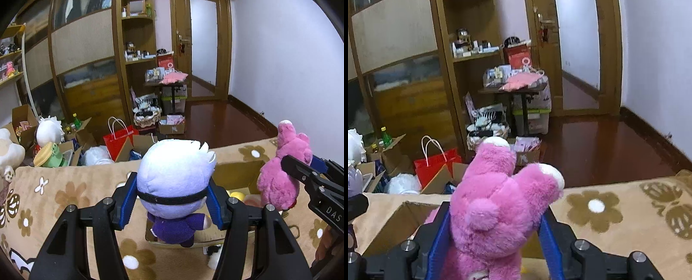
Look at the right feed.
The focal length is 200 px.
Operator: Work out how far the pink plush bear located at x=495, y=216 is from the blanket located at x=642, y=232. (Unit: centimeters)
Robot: Around 33.7 centimeters.
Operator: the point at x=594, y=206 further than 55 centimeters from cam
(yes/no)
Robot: No.
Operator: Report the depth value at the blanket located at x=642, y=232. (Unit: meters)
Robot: Around 0.291 meters.
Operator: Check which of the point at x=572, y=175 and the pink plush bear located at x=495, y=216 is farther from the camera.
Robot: The point at x=572, y=175.
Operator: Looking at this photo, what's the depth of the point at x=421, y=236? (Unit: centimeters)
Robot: Around 7.7 centimeters.
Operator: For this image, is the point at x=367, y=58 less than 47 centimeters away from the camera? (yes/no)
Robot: No.
